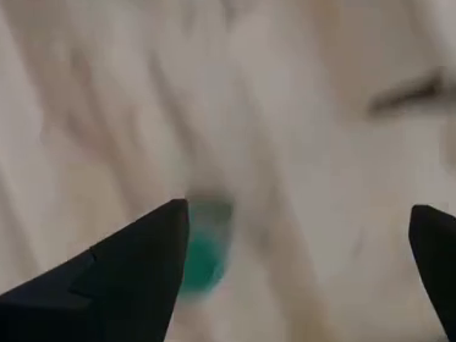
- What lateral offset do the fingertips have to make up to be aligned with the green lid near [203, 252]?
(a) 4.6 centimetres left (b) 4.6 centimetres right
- (a)
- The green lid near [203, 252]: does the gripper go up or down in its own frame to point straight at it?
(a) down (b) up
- (a)
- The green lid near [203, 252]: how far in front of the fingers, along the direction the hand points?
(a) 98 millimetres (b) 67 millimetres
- (a)
